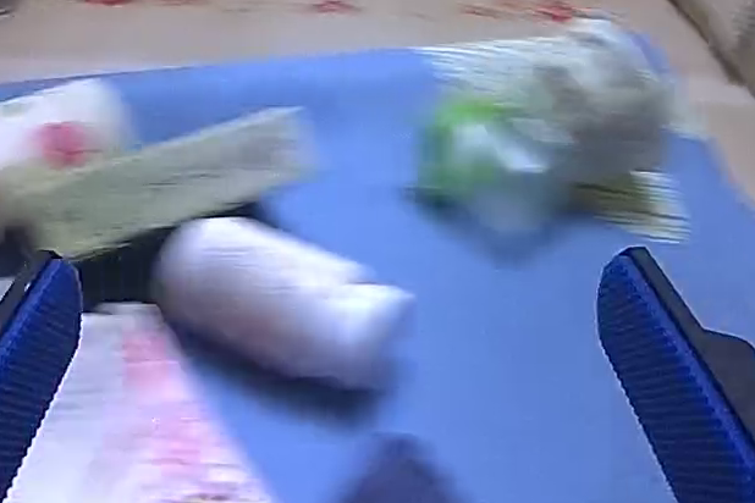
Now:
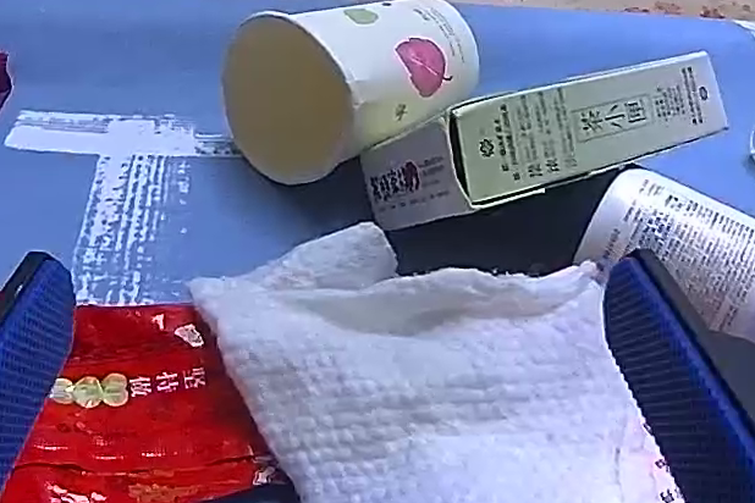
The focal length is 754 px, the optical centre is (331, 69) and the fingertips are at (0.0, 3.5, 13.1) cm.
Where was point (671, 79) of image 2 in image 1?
[249, 138]
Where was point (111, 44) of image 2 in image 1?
out of view
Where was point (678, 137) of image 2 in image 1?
[259, 185]
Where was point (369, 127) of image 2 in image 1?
[23, 199]
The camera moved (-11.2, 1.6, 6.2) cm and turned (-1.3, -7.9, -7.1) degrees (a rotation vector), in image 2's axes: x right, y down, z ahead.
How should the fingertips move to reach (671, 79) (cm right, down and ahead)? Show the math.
In image 1: (249, 138)
Lens distortion: too large to triangulate
Depth ≈ 24.3 cm
Right of the camera ≈ 11.8 cm
Down from the camera ≈ 0.4 cm
Offset = (right, down, depth) - fingertips = (11.8, 0.4, 24.3) - (0.0, 3.5, 13.1) = (11.8, -3.1, 11.2) cm
Is that point where the fingertips would close? no
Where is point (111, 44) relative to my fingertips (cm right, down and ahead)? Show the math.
In image 1: out of view, so can't triangulate
Depth ≈ 35.9 cm
Right of the camera ≈ -10.8 cm
Down from the camera ≈ -1.2 cm
Offset = (right, down, depth) - fingertips = (-10.8, -1.2, 35.9) - (0.0, 3.5, 13.1) = (-10.8, -4.7, 22.8) cm
Is that point where the fingertips would close? no
